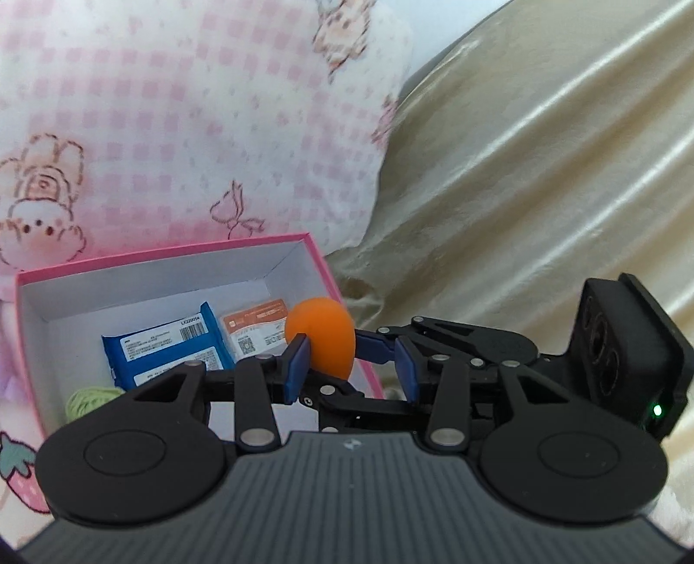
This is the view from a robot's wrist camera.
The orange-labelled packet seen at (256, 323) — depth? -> 33.5 cm.
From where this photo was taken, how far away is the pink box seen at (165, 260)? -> 24.1 cm.
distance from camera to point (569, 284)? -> 45.9 cm.
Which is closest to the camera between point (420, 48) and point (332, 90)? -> Point (332, 90).
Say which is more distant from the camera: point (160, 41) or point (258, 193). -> Point (258, 193).
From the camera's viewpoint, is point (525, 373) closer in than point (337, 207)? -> Yes.
